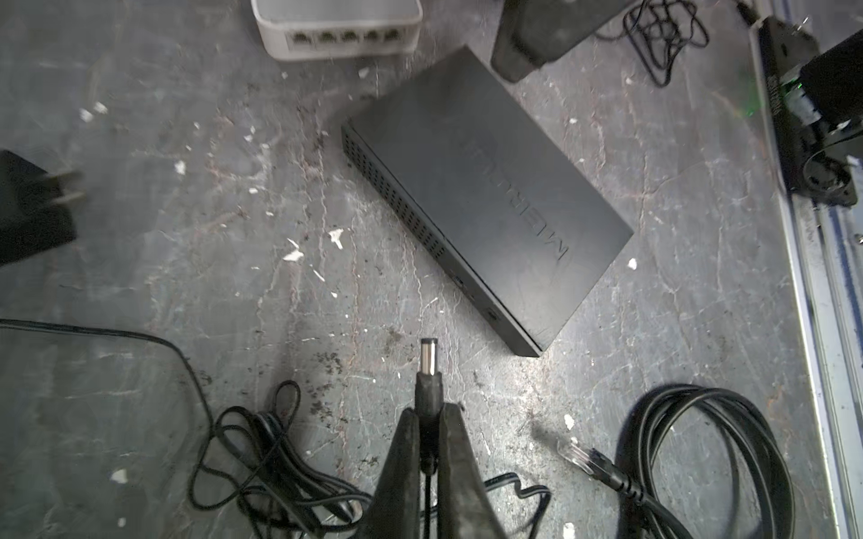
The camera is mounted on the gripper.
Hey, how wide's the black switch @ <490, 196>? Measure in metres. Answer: About 0.105 m across.
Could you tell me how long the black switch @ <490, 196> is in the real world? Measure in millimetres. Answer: 158 mm or so.
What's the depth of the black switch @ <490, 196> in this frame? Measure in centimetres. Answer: 17.5 cm.
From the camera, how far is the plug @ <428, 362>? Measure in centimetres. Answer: Maybe 9.1 cm.
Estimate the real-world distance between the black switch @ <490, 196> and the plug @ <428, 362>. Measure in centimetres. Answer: 11.0 cm
